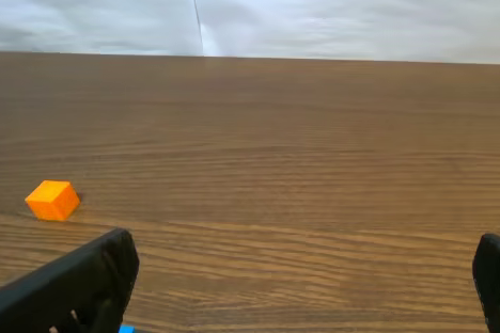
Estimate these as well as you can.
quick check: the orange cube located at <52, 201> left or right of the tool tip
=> left
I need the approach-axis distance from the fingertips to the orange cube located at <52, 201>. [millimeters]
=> 176 millimeters
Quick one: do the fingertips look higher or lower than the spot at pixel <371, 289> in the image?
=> higher
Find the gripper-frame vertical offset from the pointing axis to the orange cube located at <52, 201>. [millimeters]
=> 121 millimeters down
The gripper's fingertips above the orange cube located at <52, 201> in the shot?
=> no
